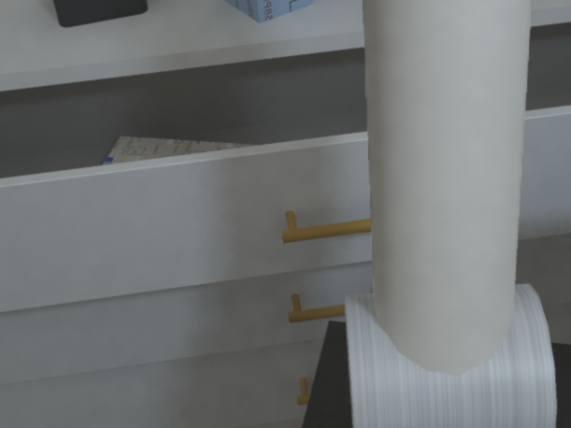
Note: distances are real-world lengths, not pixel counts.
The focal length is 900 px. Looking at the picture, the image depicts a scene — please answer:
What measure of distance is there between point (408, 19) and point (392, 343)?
191 mm

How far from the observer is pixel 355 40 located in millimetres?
867

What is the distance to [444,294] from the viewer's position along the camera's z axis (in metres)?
0.472

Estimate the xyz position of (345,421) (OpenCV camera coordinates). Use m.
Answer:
(0.047, 0.162, 0.705)

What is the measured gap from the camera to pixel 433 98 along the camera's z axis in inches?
16.40

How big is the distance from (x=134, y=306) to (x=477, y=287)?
1.712 ft

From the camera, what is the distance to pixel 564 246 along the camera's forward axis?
0.940 metres

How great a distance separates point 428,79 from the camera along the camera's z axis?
0.412 m

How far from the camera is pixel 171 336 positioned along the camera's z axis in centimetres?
95.7

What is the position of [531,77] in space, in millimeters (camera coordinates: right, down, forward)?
(283, -158, 1032)

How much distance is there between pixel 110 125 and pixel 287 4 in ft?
0.828

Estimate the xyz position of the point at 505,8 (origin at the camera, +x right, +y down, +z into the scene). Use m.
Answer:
(0.098, -0.091, 0.399)

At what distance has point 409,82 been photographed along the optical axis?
41.8cm

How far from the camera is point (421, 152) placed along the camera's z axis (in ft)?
1.421

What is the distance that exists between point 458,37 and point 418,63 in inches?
0.86

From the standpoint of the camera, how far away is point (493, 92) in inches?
16.44
